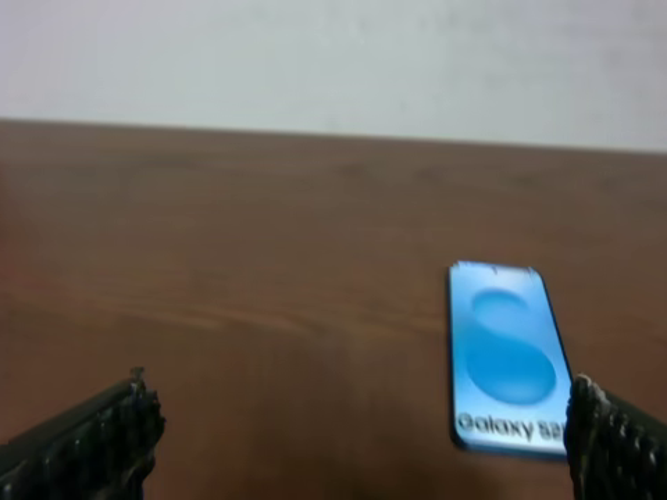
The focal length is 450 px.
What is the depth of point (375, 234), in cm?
41.4
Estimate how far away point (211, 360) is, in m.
0.29
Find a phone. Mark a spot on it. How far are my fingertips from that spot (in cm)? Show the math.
Where the fingertips would meet: pixel (362, 409), depth ≈ 9.5 cm
Phone: pixel (510, 374), depth ≈ 27.7 cm
Ahead = object depth − fingertip depth = 27.7 − 9.5 = 18.2 cm
Right of the fingertips ≈ 8.9 cm
Down from the fingertips ≈ 4.3 cm
Total distance = √(ahead² + right² + down²) = √(18.2² + 8.9² + 4.3²) = 20.7 cm
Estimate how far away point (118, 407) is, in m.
0.09
